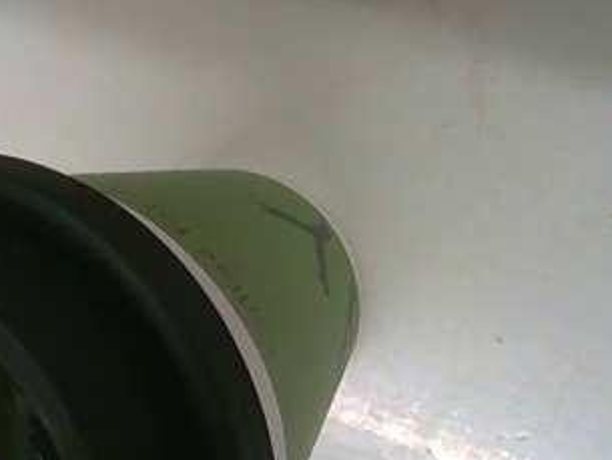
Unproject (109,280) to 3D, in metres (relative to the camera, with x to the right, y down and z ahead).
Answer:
(-0.024, 0.006, 0.096)

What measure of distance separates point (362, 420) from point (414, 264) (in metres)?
0.044

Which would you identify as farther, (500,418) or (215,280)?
(500,418)

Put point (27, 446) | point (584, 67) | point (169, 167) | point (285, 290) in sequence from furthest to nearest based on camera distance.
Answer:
point (169, 167) → point (584, 67) → point (285, 290) → point (27, 446)

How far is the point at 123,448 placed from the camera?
3.39 inches

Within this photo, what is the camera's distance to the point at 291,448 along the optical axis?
11.2 centimetres

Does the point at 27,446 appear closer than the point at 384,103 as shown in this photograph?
Yes

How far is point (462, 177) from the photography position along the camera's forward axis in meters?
0.190

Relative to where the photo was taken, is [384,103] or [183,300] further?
[384,103]

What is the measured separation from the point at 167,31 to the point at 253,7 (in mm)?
24

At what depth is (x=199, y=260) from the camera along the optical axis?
0.107 m

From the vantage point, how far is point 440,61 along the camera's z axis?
18.8 centimetres

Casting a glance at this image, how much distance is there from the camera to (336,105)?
0.196 metres

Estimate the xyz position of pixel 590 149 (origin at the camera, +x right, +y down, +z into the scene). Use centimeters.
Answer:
(6.0, -1.7, 18.2)

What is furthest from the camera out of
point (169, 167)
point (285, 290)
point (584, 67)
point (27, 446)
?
point (169, 167)

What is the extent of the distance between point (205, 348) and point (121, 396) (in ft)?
0.038

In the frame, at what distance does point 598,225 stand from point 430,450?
0.068m

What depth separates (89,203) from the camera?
0.323 ft

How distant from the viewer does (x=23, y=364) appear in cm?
8.4

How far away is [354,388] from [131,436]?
125 millimetres

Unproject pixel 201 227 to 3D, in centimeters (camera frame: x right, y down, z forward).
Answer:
(-1.6, 0.0, 12.3)

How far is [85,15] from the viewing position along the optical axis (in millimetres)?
211

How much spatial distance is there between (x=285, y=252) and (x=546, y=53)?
0.075 meters
